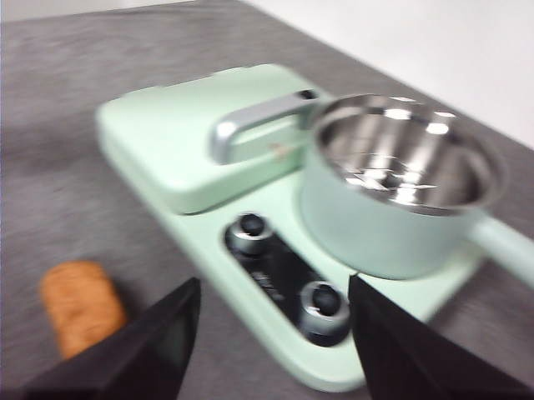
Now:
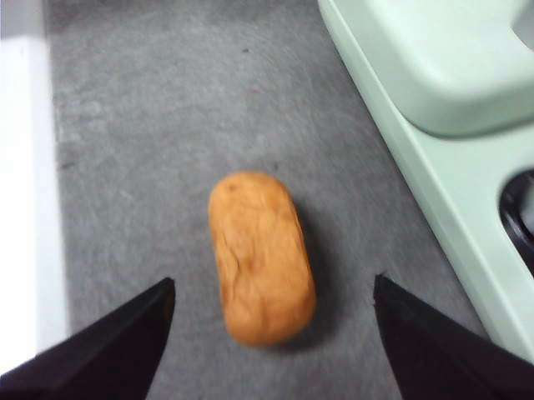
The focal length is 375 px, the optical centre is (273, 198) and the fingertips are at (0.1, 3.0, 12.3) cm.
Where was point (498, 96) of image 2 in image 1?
[206, 188]
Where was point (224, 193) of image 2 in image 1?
[50, 276]
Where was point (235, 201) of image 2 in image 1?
[59, 278]
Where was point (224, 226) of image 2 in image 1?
[53, 294]
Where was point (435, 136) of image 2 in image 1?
[189, 214]
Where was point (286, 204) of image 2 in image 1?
[99, 272]
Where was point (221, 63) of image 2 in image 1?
[38, 201]
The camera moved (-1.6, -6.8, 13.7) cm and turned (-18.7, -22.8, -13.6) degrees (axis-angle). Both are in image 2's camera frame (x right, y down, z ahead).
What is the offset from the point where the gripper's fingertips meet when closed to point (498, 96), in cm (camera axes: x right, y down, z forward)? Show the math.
Match in image 1: (206, 188)
Lens distortion: small
Corrected for the turn = (206, 188) rotated by (18.7, 22.8, 13.6) degrees = (378, 60)
Parallax in x = 378 - 498 = -120 px
Pixels from centre = 378 - 273 = 105 px
Depth = (focal length * move right - pixels from centre * move ahead) / parallax = (375 * (-1.6) - 105 * 13.7) / (-120) = (-600 - 1438.5) / (-120) = -2038.5 / (-120) = 17.0 cm
Right of the camera = (x - centre x) * depth / focal length = (498 - 273) * 17.0 / 375 = 10.2 cm
Down from the camera = (y - centre y) * depth / focal length = (96 - 198) * 17.0 / 375 = -4.6 cm
From the fingertips = (right, down, depth) - fingertips = (10.2, -4.6, 17.0) - (0.1, 3.0, 12.3) = (10.1, -7.6, 4.7) cm
Is that point where the fingertips would close? no
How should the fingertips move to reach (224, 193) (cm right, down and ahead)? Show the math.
Match in image 1: (50, 276)
Lens distortion: small
Corrected for the turn = (50, 276) rotated by (18.7, 22.8, 13.6) degrees = (223, 119)
Parallax in y = 119 - 193 = -74 px
Pixels from centre = 119 - 198 = -79 px
Depth = (focal length * move down - pixels from centre * move ahead) / parallax = (375 * (-6.8) - (-79) * 13.7) / (-74) = (-2550 - (-1082.3)) / (-74) = -1467.7 / (-74) = 19.8 cm
Right of the camera = (x - centre x) * depth / focal length = (224 - 273) * 19.8 / 375 = -2.6 cm
Down from the camera = (y - centre y) * depth / focal length = (193 - 198) * 19.8 / 375 = -0.3 cm
From the fingertips = (right, down, depth) - fingertips = (-2.6, -0.3, 19.8) - (0.1, 3.0, 12.3) = (-2.7, -3.3, 7.5) cm
Is that point where the fingertips would close? no
